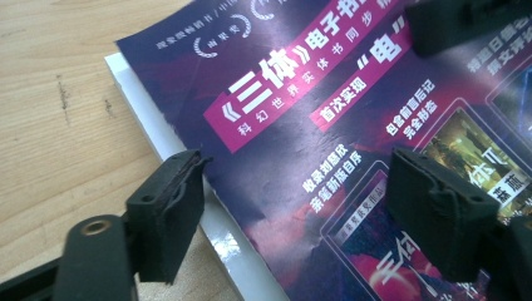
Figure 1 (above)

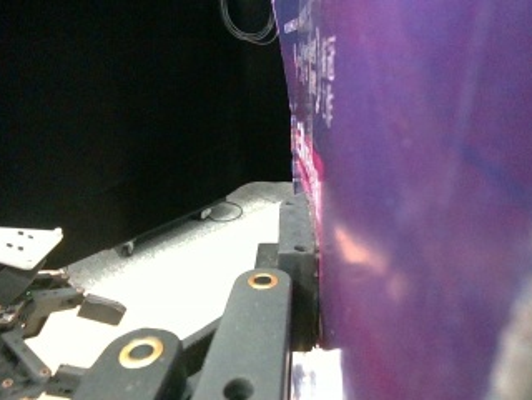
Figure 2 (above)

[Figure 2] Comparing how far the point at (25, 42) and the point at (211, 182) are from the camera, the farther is the point at (211, 182).
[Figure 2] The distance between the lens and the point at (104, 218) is 1.408 m.
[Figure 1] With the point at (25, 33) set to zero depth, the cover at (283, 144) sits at -0.060 m.
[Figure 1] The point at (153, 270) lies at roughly 0.069 m from the camera.
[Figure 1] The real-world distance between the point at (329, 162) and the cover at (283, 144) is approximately 0.022 m.
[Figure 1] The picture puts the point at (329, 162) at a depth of 0.119 m.
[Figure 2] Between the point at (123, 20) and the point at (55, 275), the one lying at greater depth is the point at (123, 20).
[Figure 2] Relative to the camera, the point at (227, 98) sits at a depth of 1.516 m.
